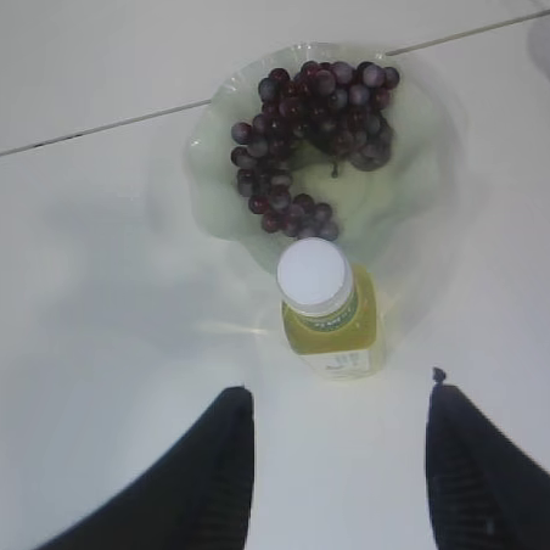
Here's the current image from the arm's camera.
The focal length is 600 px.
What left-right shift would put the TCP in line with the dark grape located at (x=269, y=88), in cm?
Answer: left 5.6 cm
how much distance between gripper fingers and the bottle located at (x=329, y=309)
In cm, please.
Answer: 20.4 cm
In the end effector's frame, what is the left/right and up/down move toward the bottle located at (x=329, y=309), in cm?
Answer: left 0.3 cm and down 6.3 cm
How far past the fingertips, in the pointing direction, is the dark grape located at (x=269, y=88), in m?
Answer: 0.434 m
